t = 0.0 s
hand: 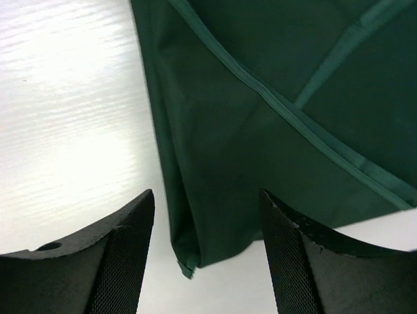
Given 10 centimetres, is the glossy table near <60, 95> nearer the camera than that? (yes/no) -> no
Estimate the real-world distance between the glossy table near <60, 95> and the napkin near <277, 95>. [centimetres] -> 16.1 centimetres
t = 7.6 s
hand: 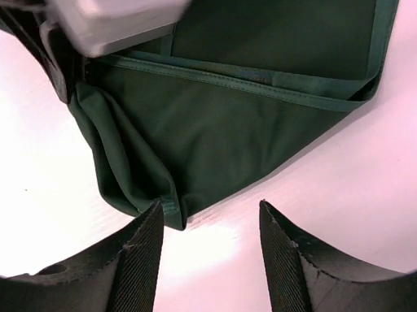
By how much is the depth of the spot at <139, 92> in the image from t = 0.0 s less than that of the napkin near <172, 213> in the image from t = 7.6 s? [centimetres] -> 3.3 centimetres
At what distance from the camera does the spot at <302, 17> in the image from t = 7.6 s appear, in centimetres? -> 22.4 centimetres
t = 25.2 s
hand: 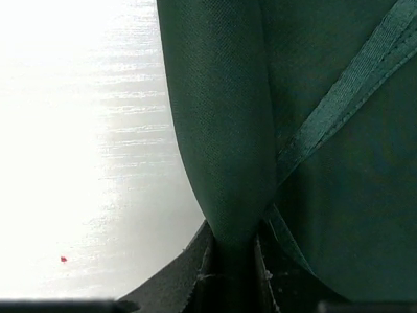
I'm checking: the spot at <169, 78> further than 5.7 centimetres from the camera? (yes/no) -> yes
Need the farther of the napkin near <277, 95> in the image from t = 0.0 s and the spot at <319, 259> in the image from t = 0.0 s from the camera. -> the napkin near <277, 95> in the image from t = 0.0 s
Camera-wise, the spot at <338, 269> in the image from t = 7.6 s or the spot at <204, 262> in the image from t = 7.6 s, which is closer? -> the spot at <338, 269> in the image from t = 7.6 s
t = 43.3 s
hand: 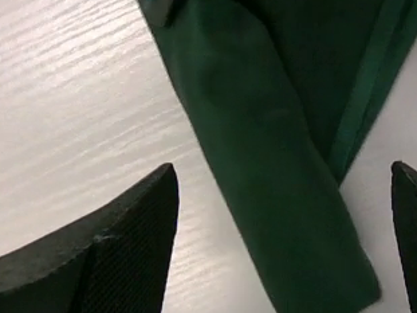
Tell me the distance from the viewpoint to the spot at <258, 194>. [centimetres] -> 19.1 centimetres
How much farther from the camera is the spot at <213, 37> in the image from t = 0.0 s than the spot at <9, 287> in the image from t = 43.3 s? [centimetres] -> 11.0 centimetres
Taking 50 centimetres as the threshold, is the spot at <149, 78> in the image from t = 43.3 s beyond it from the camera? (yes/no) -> no
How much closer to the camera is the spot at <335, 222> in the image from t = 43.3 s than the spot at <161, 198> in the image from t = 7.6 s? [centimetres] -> 3.5 centimetres
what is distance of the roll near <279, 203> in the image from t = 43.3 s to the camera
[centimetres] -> 19.1 centimetres
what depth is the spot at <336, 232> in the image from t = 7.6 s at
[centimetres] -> 21.9 centimetres
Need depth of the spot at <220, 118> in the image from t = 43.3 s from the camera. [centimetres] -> 19.0 centimetres
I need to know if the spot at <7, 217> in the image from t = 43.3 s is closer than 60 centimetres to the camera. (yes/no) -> yes
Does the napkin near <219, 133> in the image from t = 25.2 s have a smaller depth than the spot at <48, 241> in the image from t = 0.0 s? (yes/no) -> yes
